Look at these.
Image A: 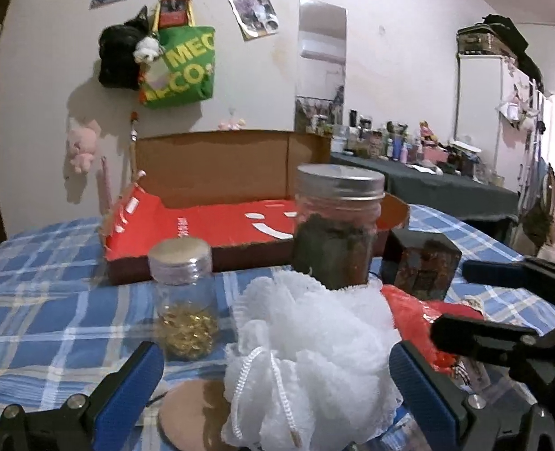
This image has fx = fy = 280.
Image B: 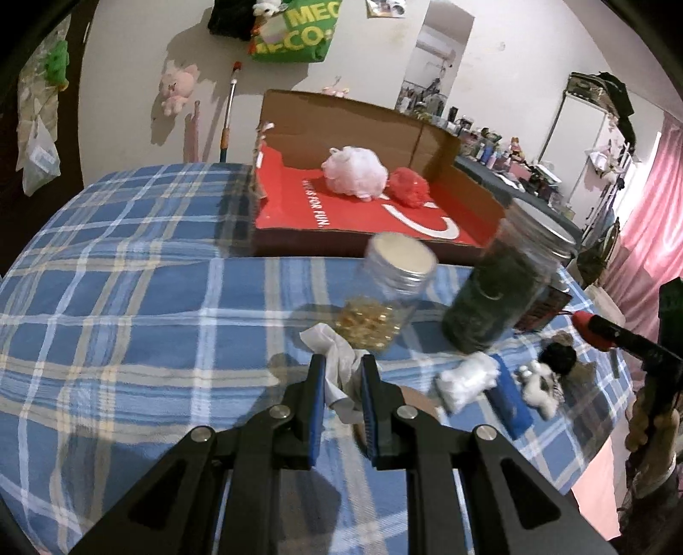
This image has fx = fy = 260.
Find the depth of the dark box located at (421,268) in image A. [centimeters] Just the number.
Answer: 22.3
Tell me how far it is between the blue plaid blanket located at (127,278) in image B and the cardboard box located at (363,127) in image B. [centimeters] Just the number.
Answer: 40.7
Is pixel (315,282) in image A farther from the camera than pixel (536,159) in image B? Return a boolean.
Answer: False
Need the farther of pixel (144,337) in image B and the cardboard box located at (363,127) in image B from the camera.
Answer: cardboard box located at (363,127) in image B
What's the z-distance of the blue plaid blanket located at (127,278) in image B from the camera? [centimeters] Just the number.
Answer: 16.6
